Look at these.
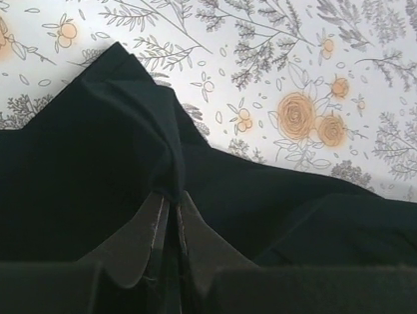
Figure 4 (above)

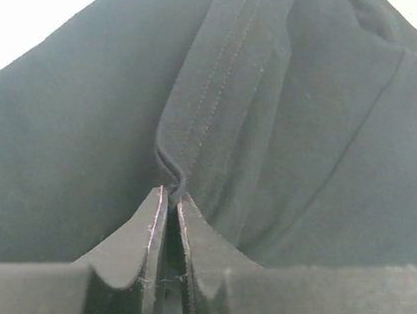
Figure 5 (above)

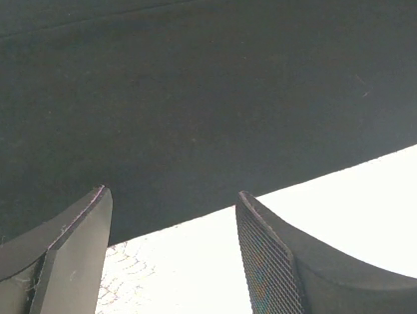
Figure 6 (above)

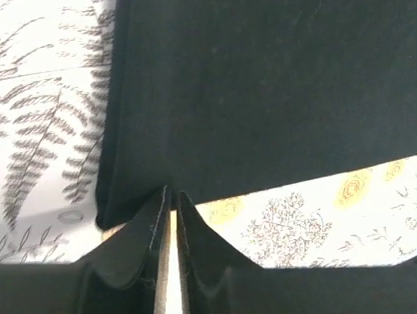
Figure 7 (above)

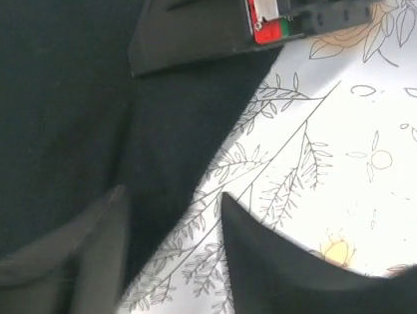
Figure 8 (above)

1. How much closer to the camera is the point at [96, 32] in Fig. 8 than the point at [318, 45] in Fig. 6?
8.5 cm.
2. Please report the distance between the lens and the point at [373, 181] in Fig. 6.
27.4 cm.
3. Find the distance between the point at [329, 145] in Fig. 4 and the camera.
35.0 cm.
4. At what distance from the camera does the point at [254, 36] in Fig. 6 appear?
26.4 cm.
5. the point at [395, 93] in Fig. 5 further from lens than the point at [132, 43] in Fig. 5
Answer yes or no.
Yes.
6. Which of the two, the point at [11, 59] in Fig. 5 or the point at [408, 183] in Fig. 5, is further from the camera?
The point at [408, 183] in Fig. 5.
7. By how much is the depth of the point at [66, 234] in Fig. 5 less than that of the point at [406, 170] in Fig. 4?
21.4 cm.
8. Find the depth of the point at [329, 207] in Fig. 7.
24.6 cm.
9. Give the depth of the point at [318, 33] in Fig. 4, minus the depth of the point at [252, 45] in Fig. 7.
19.5 cm.
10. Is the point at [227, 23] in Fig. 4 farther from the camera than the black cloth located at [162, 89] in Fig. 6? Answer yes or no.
Yes.
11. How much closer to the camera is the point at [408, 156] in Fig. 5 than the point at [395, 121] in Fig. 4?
9.7 cm.
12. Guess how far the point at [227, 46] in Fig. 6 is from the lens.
25.7 cm.
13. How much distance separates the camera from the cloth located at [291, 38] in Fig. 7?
15.6 cm.
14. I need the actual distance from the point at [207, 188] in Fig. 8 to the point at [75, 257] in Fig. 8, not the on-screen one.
12.0 cm.
